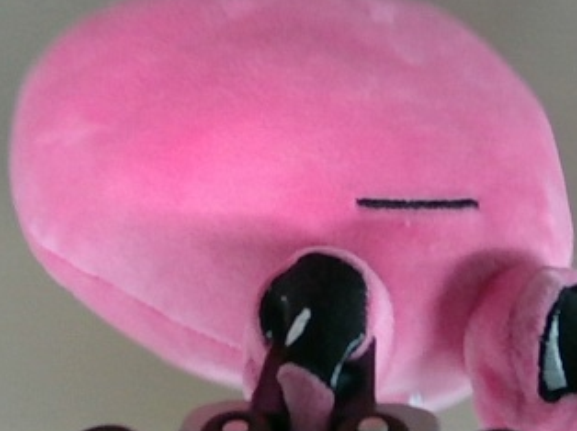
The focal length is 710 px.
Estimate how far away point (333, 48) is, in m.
0.228
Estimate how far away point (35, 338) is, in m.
0.446
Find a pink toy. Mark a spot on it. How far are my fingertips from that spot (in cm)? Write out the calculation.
Where the fingertips would meet: at (321, 401), depth ≈ 16.4 cm
Pink toy: at (239, 132), depth ≈ 21.0 cm
Forward = object depth - fingertip depth = 21.0 - 16.4 = 4.6 cm
Right of the fingertips ≈ -2.7 cm
Down from the fingertips ≈ -6.2 cm
Distance = sqrt(forward^2 + right^2 + down^2) = sqrt(4.6^2 + (-2.7)^2 + (-6.2)^2) = 8.2 cm
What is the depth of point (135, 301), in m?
0.204
